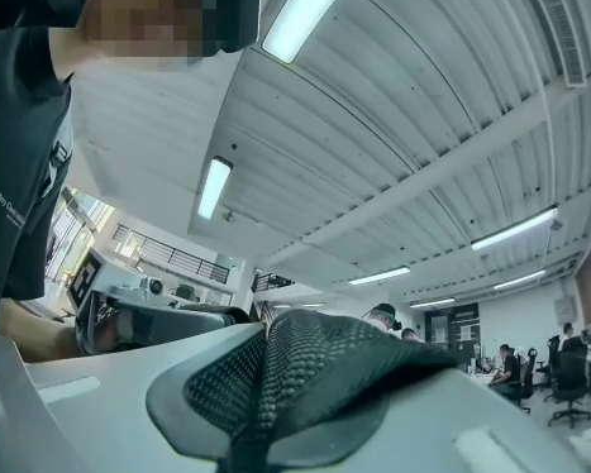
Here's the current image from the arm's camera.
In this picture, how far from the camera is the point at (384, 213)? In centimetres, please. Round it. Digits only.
216
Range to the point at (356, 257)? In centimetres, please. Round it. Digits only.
360
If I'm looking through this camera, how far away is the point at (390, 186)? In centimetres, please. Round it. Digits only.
203
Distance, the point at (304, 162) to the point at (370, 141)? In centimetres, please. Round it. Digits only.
68
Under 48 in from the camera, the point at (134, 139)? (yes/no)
No
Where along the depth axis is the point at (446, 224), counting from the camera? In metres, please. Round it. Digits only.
2.39
